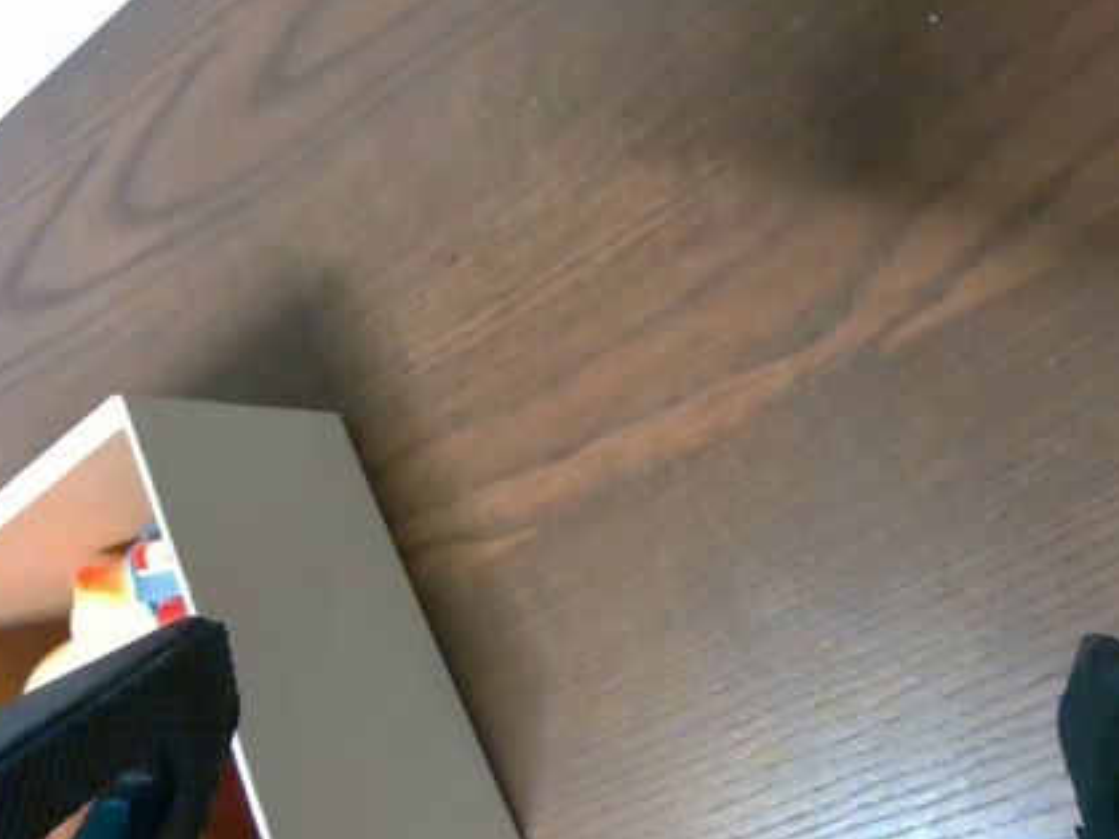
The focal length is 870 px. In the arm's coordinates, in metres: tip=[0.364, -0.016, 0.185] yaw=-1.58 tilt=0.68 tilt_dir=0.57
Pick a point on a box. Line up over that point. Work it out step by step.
Box: pixel (367, 781)
Going straight down, the gripper lands at: (887, 566)
Gap right in the picture ≈ -0.146 m
Gap up in the picture ≈ -0.066 m
Picture right, in the arm's axes = (cos(yaw), sin(yaw)) = (cos(-1.58), sin(-1.58)) = (-0.009, -1.000)
Picture up, in the arm's axes = (-sin(yaw), cos(yaw)) = (1.000, -0.009)
Move = gap right * picture right + gap up * picture up = -0.146 * (-0.009, -1.000) + (-0.066) * (1.000, -0.009) = (-0.065, 0.147) m
New position = tip + move = (0.364, -0.016) + (-0.065, 0.147) = (0.299, 0.131) m
Distance to move = sqrt((-0.065)^2 + 0.147^2) = 0.161 m
Lined up before the move (within 0.02 m)? 0.161 >= 0.02, so no
